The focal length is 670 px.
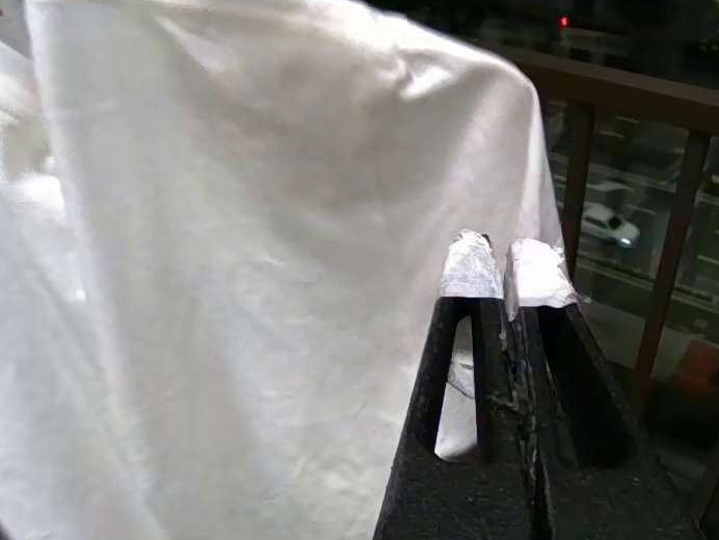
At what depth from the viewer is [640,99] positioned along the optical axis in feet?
1.968

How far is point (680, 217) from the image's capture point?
2.310ft

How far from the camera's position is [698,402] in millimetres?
843

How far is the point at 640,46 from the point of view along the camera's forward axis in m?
0.629

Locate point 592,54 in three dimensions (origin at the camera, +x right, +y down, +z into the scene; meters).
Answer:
(0.238, -0.220, 0.667)

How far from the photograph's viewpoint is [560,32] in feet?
2.229

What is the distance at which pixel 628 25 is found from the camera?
0.629 metres

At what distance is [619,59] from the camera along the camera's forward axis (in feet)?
2.134

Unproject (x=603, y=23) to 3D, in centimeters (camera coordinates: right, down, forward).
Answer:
(24.1, -24.4, 64.6)

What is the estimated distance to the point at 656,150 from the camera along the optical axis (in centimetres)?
69.5

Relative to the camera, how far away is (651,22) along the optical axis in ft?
2.004
